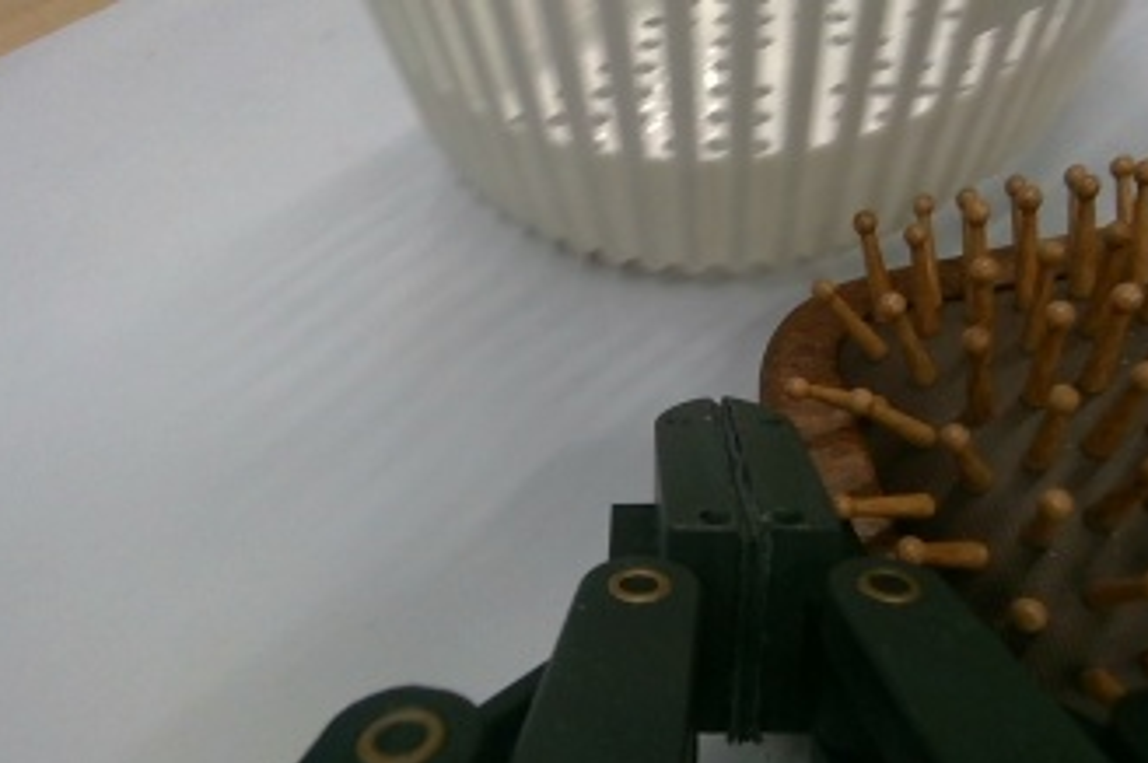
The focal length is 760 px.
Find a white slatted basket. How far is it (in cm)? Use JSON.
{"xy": [680, 131], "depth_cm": 10.6}
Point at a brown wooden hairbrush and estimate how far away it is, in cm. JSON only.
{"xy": [1097, 495], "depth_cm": 9.4}
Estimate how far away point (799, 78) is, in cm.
9.6
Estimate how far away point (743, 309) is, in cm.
13.5
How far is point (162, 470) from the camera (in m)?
0.129
